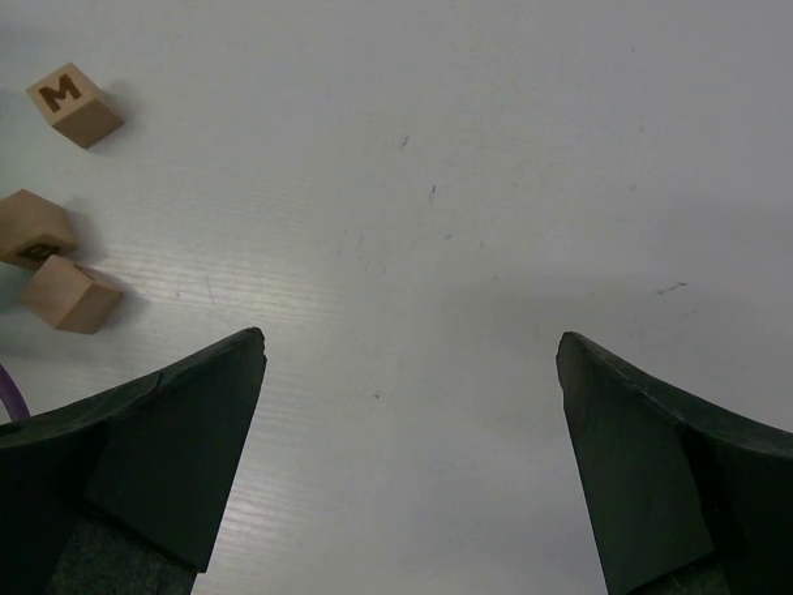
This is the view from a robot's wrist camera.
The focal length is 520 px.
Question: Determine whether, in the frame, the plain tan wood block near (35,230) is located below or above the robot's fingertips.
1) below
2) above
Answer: 2)

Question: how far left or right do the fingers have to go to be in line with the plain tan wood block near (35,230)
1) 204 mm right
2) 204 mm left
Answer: 2)

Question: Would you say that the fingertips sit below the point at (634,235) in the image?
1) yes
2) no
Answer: 1)

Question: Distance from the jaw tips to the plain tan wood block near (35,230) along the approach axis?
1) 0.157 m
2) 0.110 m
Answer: 2)

